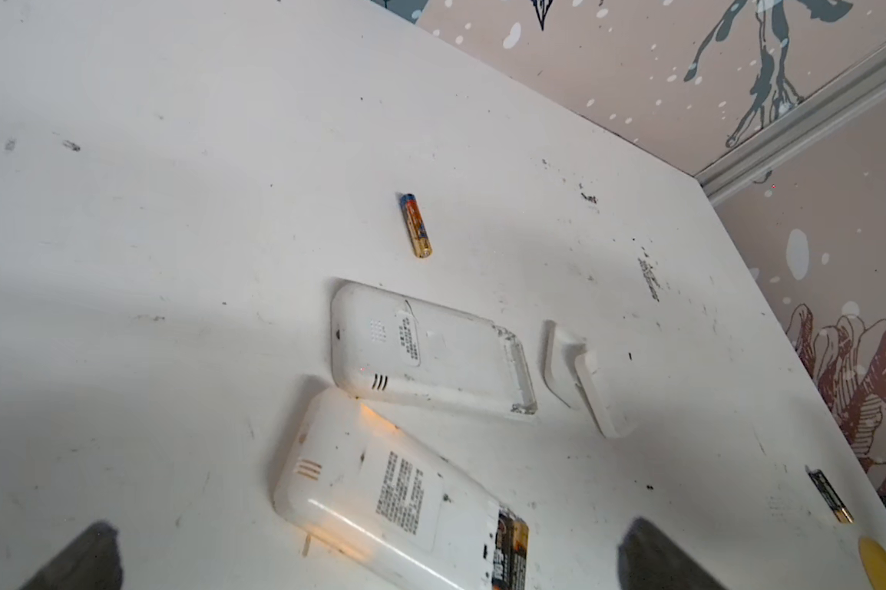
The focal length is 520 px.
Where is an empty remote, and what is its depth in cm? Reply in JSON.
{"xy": [430, 357], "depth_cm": 27.1}
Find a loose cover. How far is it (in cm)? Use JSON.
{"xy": [582, 380], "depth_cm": 35.0}
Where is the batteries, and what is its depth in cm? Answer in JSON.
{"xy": [507, 564], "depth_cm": 23.5}
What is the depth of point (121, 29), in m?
0.292
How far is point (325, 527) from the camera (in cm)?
20.1
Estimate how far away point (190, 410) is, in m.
0.208
